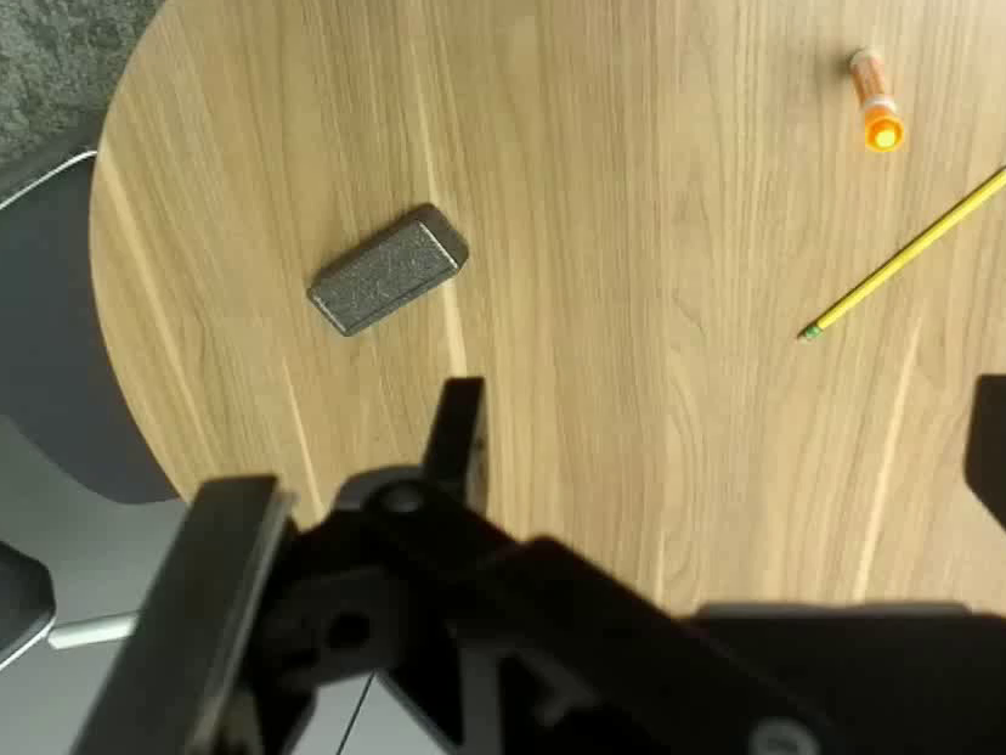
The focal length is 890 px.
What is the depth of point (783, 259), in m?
0.621
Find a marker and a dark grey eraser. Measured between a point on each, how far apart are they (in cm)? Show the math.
Marker: at (872, 100), depth ≈ 49.8 cm
Dark grey eraser: at (389, 272), depth ≈ 66.3 cm
Gap across the image ≈ 31.7 cm
Depth gap = 66.3 − 49.8 = 16.5 cm
Distance = √(gap across the image² + depth gap²) = √(31.7² + 16.5²) = 35.7 cm
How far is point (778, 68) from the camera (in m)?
0.552
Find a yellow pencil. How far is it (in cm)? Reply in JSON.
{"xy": [914, 246], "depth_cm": 59.3}
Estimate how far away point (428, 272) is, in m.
0.654
